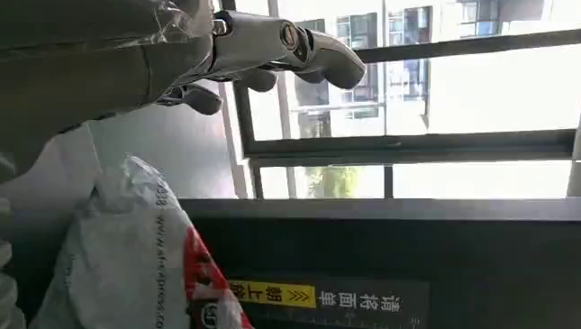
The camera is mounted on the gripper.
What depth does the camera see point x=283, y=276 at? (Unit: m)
0.306 meters or so.
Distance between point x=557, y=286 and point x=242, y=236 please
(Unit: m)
roughly 0.219 meters
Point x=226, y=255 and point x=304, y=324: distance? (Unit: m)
Looks like 0.086 meters.
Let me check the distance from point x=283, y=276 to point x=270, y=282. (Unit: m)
Straight line: 0.013 meters.
